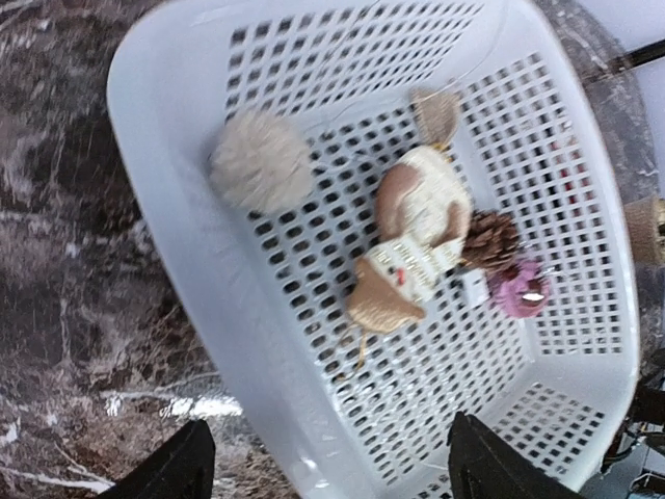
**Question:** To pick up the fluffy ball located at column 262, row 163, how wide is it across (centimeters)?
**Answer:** 4.9 cm

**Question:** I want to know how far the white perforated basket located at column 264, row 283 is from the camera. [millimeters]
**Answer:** 201 mm

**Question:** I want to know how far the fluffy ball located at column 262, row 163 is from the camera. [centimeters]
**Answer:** 16.3 cm

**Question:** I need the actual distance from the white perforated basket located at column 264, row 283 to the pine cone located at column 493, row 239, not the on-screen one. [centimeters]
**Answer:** 15.8 cm

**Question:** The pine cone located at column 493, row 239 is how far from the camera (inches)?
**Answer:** 9.1 in

